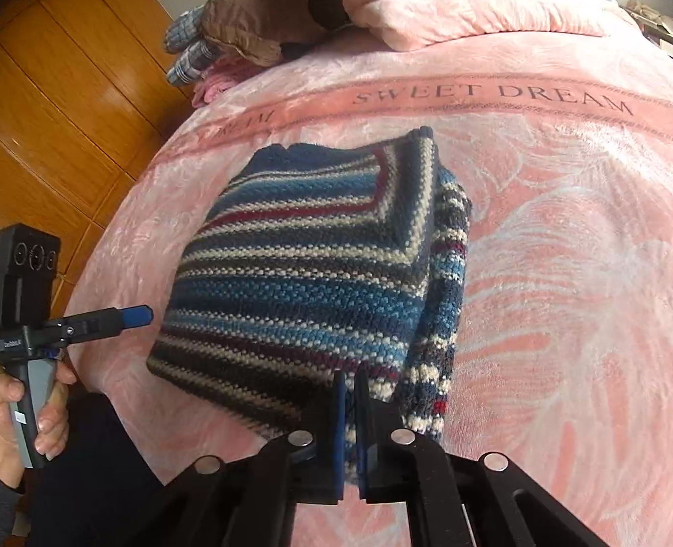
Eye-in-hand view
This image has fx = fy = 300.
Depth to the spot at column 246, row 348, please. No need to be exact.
18 centimeters
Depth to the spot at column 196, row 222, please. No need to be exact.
40 centimeters
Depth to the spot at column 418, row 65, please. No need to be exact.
41 centimeters
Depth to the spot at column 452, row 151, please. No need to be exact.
26 centimeters
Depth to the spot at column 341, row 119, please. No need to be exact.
38 centimeters
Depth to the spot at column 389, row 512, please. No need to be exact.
13 centimeters
